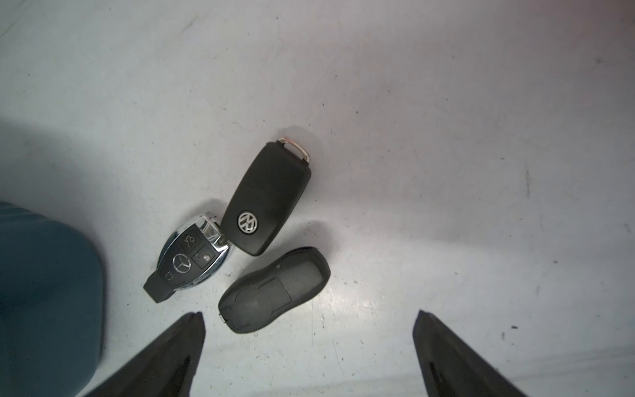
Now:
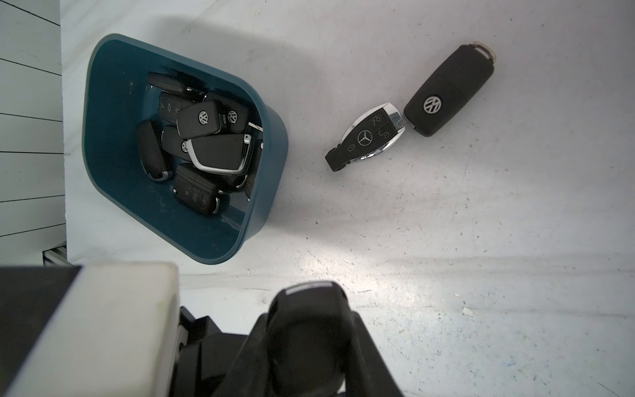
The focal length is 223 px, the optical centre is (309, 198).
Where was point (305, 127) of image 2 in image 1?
[121, 241]
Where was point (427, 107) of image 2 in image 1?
[242, 226]
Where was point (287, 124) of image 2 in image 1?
[99, 237]
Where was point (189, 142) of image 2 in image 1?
out of view
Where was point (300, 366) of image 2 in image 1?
moved
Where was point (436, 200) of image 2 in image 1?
[290, 321]
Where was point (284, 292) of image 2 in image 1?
moved
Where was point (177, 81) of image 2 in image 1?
out of view
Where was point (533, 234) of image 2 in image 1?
[396, 351]
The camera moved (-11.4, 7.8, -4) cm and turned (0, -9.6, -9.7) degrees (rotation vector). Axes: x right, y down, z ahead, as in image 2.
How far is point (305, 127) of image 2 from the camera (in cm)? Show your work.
Same point in image 1: (121, 241)
Lens distortion: small
With the camera's turn undone = (121, 241) rotated by (0, 9.6, 9.7) degrees = (174, 210)
Shift in x = 174 - 305 = -131 px
Pixels from centre = 174 - 309 = -135 px
Depth = (focal length * move right - pixels from centre * move ahead) / shift = (223 * (-11.4) - (-135) * (-4)) / (-131) = (-2542.2 - 540) / (-131) = -3082.2 / (-131) = 23.5 cm
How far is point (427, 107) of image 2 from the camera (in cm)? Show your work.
Same point in image 1: (242, 226)
Lens distortion: small
With the camera's turn undone = (242, 226) rotated by (0, 9.6, 9.7) degrees = (277, 217)
Shift in x = 277 - 427 = -150 px
Pixels from centre = 277 - 309 = -32 px
Depth = (focal length * move right - pixels from centre * move ahead) / shift = (223 * (-11.4) - (-32) * (-4)) / (-150) = (-2542.2 - 128) / (-150) = -2670.2 / (-150) = 17.8 cm
